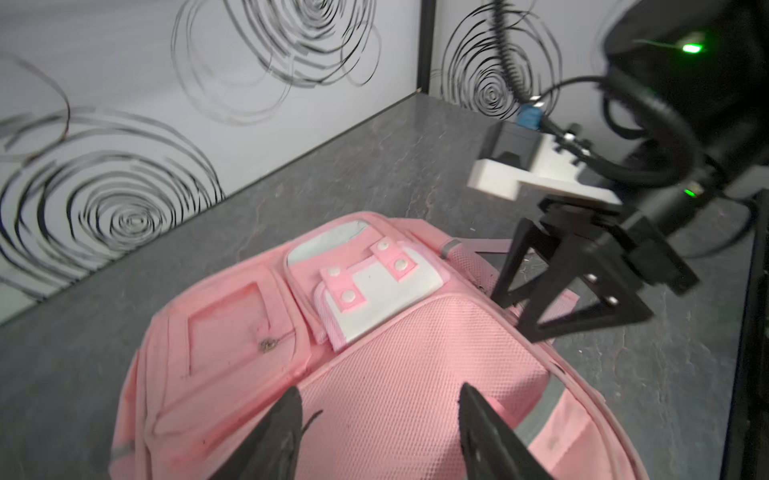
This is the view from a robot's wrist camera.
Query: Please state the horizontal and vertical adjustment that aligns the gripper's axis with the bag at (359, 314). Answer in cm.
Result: left 1.7, then down 6.9
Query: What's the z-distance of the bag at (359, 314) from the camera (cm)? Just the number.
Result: 23.5
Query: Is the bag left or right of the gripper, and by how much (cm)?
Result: left 1.7
